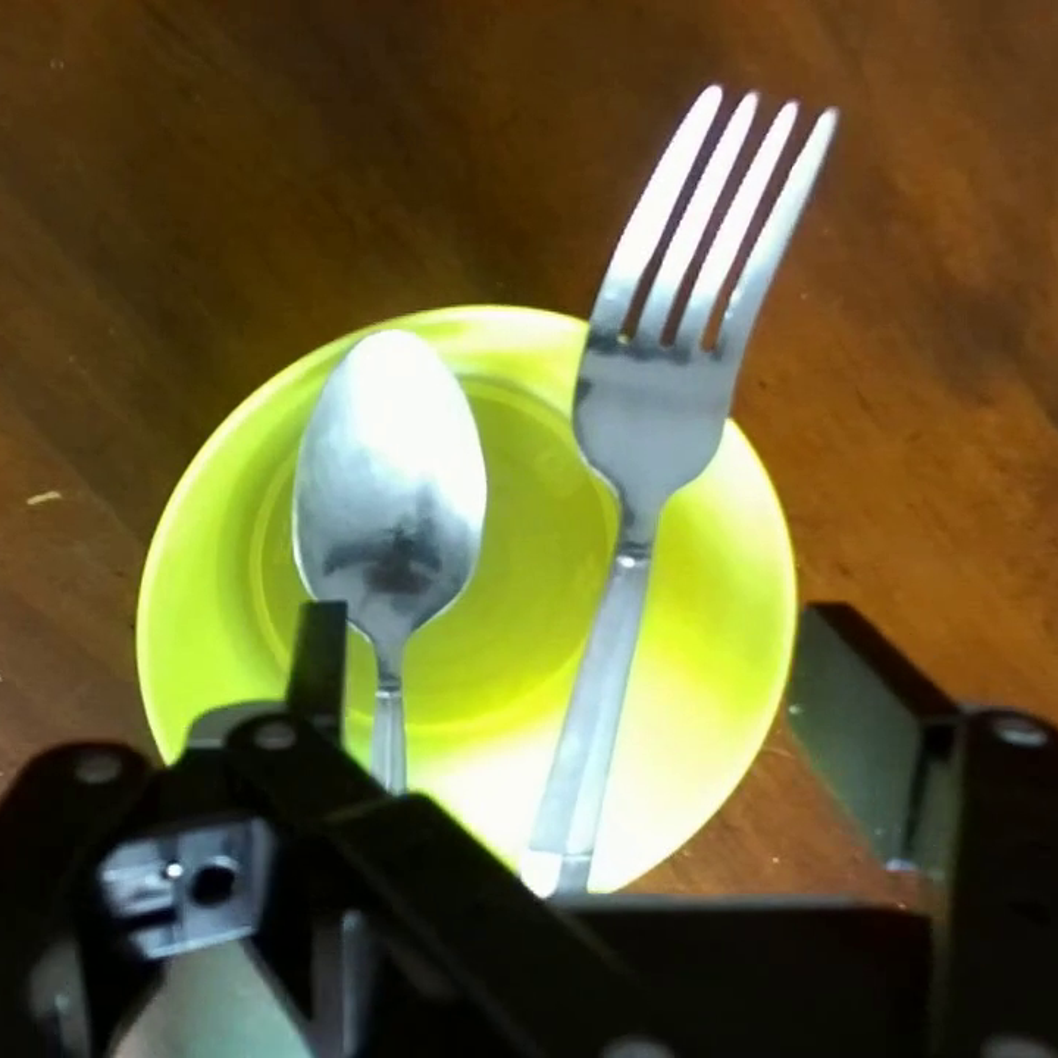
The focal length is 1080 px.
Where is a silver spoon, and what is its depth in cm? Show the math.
Location: (391, 468)
Opposite edges: (294, 546), (470, 571)
Size in pixels = √((470 - 294)² + (571 - 546)²) = 178 px
Actual size ≈ 3.1 cm
Depth = focal length · actual size / size in pixels = 1080 · 3.1 / 178 = 18.8 cm
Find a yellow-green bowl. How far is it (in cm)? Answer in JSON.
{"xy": [495, 651], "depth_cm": 24.3}
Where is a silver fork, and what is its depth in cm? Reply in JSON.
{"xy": [653, 398], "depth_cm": 18.1}
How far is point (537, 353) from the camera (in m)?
0.197
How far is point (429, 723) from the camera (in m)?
0.246
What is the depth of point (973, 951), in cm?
7.9
